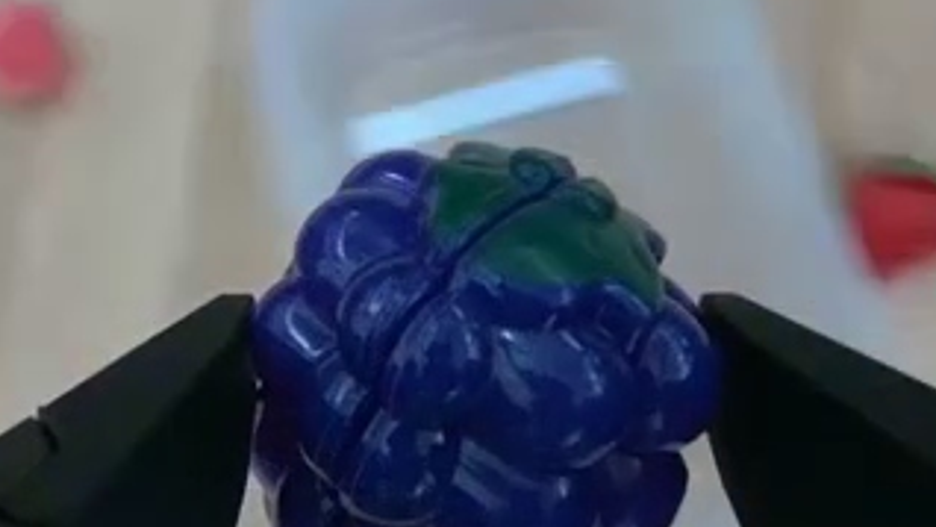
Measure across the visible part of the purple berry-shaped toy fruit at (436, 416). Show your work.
True size: about 4.3 cm
Edges: (260, 416), (710, 416)
Apparent size = 710 - 260 = 450 px
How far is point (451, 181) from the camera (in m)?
0.096
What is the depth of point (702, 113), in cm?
27.9
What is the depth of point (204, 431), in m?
0.084
